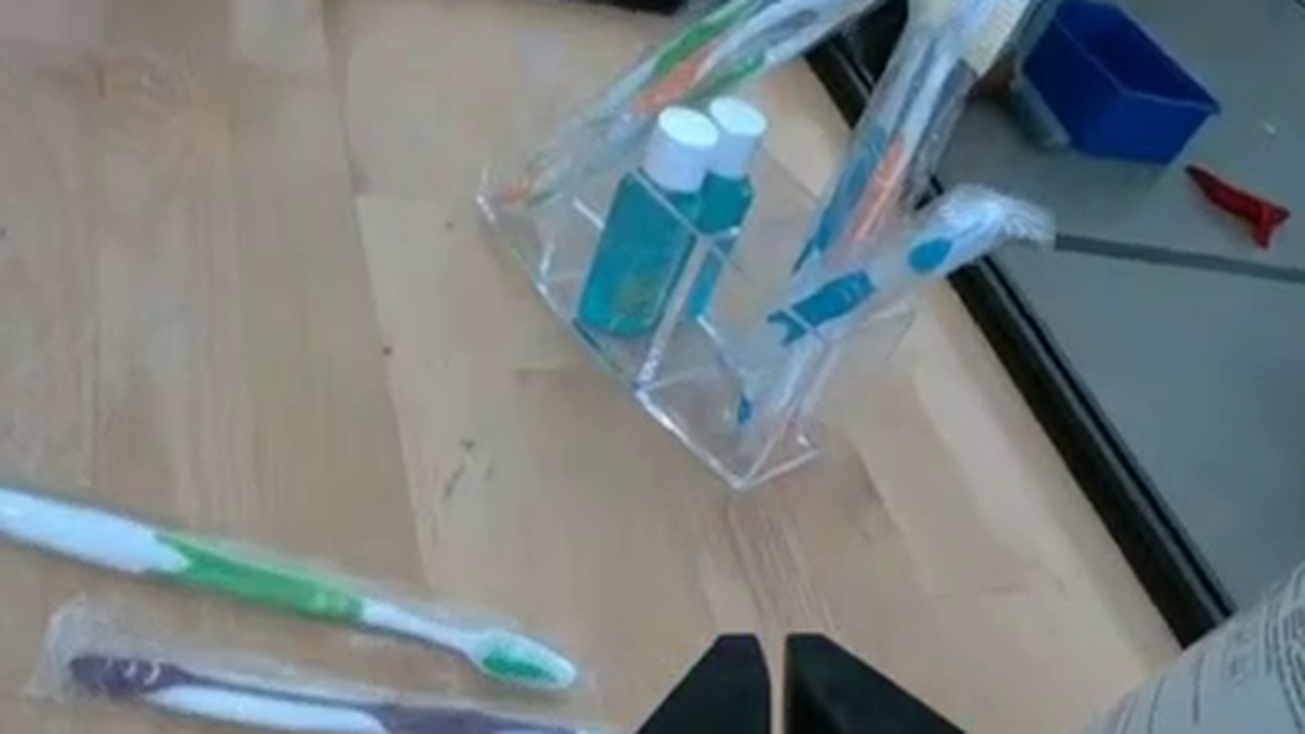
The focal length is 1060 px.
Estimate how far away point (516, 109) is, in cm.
51.8
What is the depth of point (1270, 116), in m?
3.794
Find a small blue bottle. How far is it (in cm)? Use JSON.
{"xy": [644, 244], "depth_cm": 38.4}
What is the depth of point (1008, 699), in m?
0.377
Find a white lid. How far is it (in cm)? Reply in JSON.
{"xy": [686, 139], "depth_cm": 36.1}
